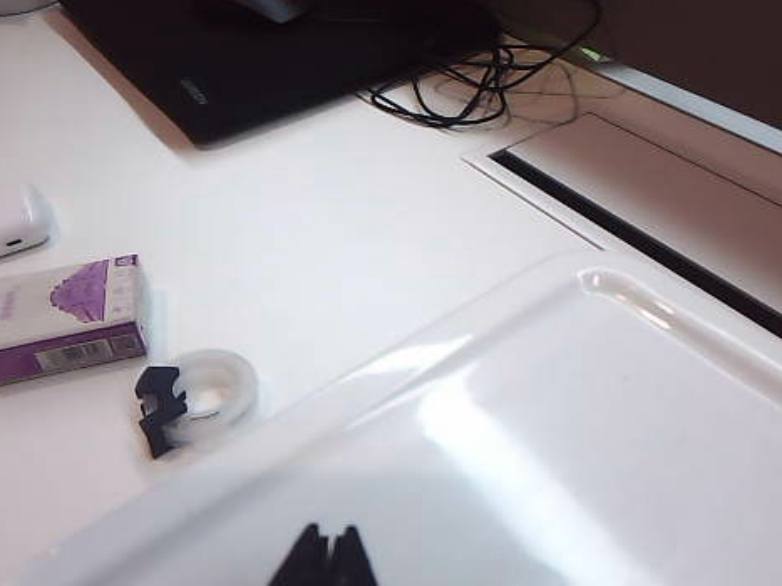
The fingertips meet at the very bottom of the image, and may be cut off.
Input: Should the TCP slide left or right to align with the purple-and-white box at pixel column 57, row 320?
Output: left
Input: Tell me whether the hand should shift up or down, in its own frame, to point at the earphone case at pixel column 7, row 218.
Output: down
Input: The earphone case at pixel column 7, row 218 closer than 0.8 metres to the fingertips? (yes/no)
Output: yes
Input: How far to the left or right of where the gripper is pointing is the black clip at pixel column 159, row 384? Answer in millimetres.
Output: left: 102 millimetres
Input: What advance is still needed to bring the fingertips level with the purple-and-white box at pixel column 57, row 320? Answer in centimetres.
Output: 22.0 centimetres
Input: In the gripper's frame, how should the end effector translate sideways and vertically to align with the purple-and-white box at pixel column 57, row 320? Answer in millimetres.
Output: left: 155 millimetres, down: 125 millimetres
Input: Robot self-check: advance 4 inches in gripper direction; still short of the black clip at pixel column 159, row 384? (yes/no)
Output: yes
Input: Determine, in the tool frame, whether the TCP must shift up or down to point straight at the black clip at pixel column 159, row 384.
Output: down
